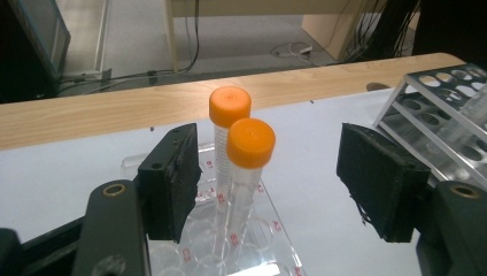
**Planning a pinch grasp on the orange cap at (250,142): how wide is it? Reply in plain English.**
I'd estimate 20 mm.

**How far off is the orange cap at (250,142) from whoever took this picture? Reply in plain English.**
Somewhere near 103 mm.

